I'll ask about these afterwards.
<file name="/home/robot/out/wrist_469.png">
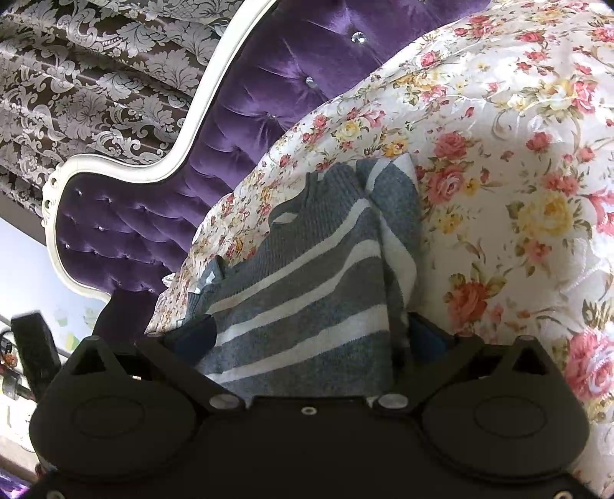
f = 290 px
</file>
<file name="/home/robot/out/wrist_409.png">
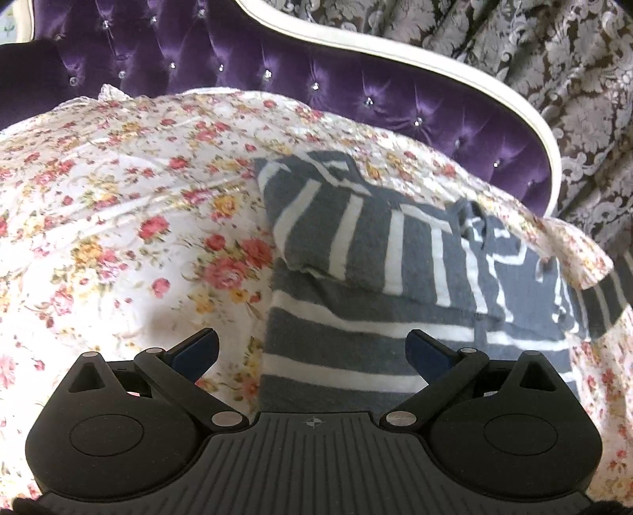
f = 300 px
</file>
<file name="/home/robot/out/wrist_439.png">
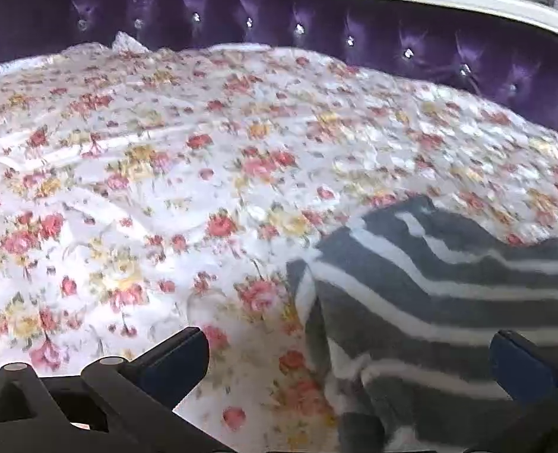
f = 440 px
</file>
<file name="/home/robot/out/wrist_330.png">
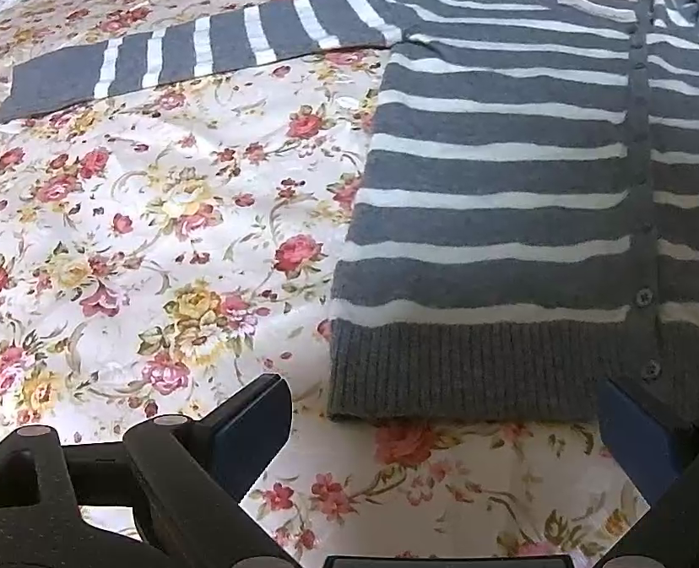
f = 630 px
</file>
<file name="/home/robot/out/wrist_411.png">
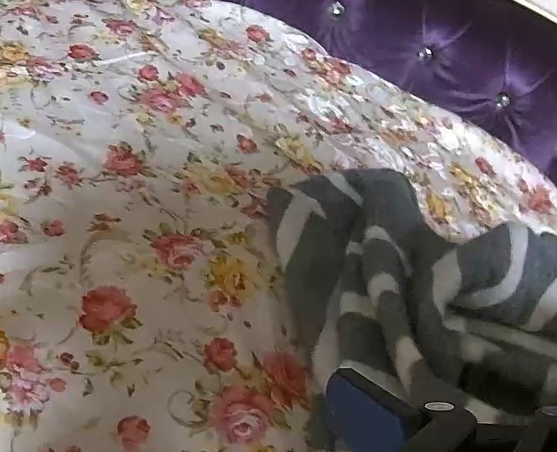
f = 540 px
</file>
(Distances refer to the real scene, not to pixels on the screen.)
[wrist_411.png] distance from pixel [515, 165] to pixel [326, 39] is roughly 22.7 cm
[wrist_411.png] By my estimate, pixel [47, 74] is 31.6 cm from the camera.
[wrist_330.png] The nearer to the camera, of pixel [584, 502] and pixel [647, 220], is pixel [584, 502].
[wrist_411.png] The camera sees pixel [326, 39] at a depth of 51.1 cm.
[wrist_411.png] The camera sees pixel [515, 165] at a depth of 50.9 cm.
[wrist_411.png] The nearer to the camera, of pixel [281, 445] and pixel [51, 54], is pixel [281, 445].
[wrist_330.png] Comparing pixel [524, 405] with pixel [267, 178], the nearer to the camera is pixel [524, 405].
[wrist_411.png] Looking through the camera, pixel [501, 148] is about 50.9 cm away.
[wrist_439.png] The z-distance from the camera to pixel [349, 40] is 68.1 cm.
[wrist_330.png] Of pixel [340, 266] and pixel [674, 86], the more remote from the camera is pixel [674, 86].
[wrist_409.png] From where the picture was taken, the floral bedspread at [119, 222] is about 19.5 cm away.
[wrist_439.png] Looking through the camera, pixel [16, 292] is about 27.0 cm away.
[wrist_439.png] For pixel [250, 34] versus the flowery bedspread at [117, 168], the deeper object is pixel [250, 34].
